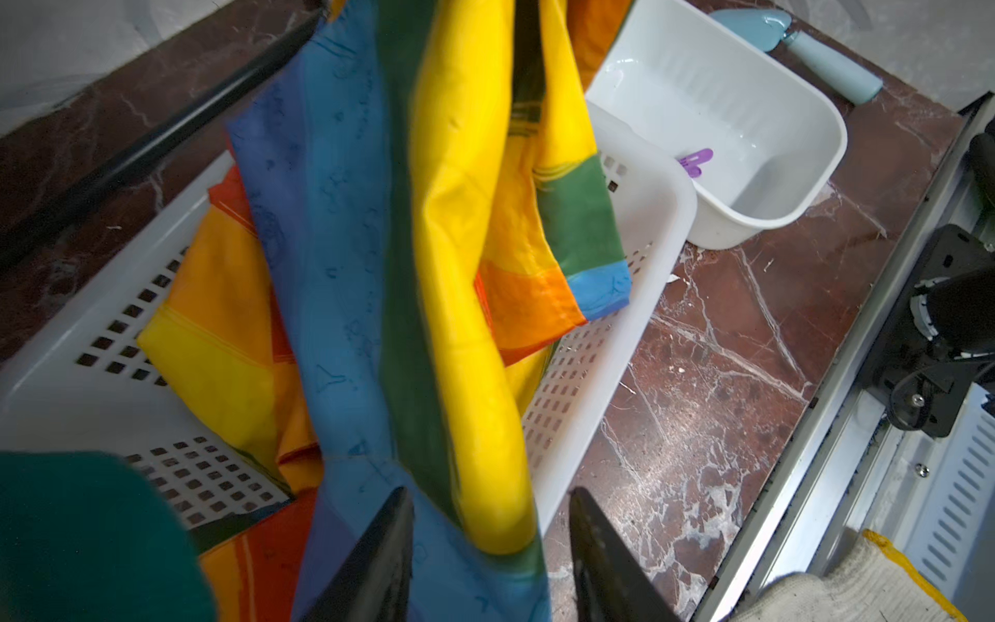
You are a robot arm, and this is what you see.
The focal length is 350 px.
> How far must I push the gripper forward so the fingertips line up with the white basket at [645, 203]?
7.5 in.
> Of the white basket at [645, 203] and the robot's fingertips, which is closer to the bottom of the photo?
The robot's fingertips.
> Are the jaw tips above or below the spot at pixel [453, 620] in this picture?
Above.
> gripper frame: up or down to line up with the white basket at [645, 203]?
Up.
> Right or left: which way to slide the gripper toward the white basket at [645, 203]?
Right.
